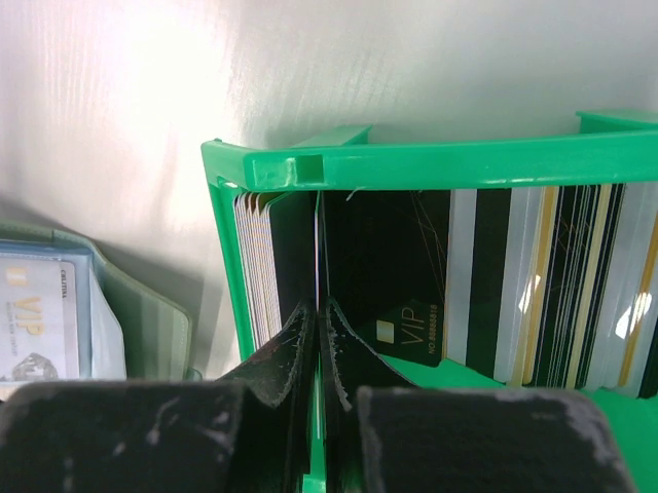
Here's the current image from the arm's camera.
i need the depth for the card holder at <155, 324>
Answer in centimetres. around 20.2 cm
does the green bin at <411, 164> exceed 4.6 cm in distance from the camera yes
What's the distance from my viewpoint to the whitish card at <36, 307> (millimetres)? around 223 mm
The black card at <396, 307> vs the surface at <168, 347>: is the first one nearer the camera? yes
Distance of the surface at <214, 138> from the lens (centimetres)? around 18.6 cm
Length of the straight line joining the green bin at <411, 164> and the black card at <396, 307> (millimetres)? around 89 mm
